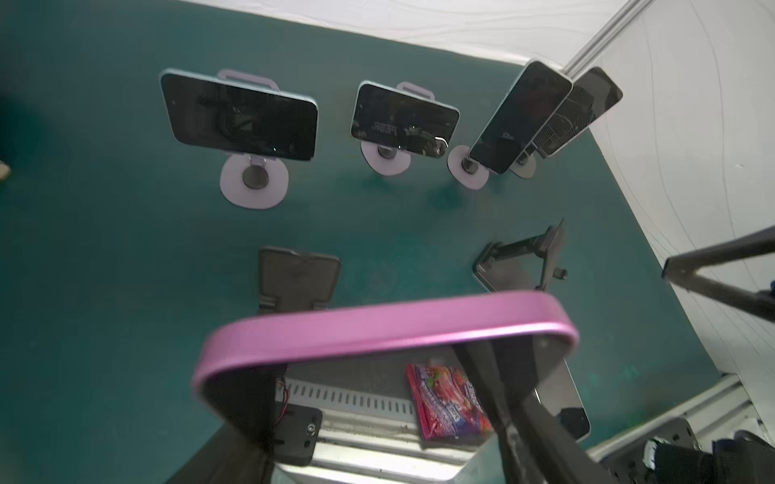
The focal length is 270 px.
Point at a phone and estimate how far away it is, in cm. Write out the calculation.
Location: (224, 115)
Endpoints: (230, 151), (243, 82)
Apparent size = √((243 − 230)² + (151 − 82)²) = 70 px
Physical size ≈ 7.3 cm
Depth = focal length × physical size / apparent size = 270 × 7.3 / 70 = 28.2 cm
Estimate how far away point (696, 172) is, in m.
0.551
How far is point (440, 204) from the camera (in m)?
0.452
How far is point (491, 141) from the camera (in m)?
0.418
